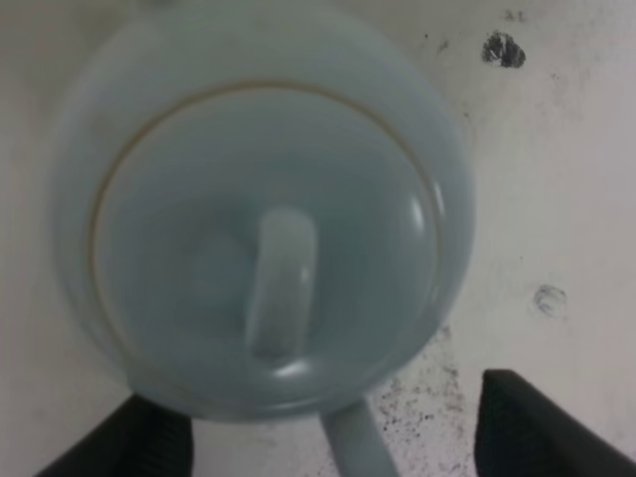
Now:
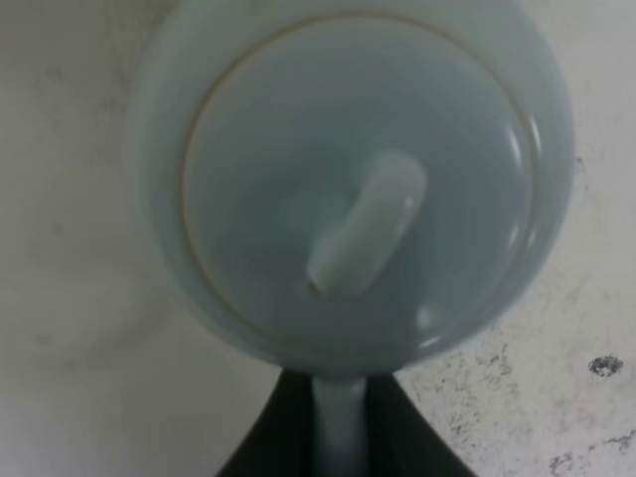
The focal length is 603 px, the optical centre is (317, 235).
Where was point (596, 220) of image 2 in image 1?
[569, 349]
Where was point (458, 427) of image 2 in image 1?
out of view
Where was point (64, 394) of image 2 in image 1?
[27, 442]
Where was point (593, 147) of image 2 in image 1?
[576, 283]
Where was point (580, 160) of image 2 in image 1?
[563, 293]
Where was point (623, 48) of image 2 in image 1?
[615, 200]
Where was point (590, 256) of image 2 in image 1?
[559, 382]
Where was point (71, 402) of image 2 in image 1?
[32, 452]
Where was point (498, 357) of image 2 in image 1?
[459, 465]
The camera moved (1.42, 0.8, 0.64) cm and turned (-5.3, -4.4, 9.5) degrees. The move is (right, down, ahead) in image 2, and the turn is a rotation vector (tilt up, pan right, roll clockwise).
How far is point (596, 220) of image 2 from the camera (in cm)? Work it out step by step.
Match in image 1: (569, 349)
Lens distortion: small
With the camera's turn undone = (569, 349) rotated by (5.3, 4.4, -9.5) degrees = (634, 247)
Parallax in x = 634 − 596 = 38 px
Pixels from centre = 634 − 317 = 317 px
Depth = (focal length × move right − pixels from centre × move ahead) / parallax = (603 × 1.42 − 317 × 0.64) / 38 = (856.26 − 202.88) / 38 = 653.38 / 38 = 17.2 cm
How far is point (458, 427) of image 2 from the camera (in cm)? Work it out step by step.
Match in image 1: out of view, so can't triangulate
Estimated depth ≈ 19.9 cm
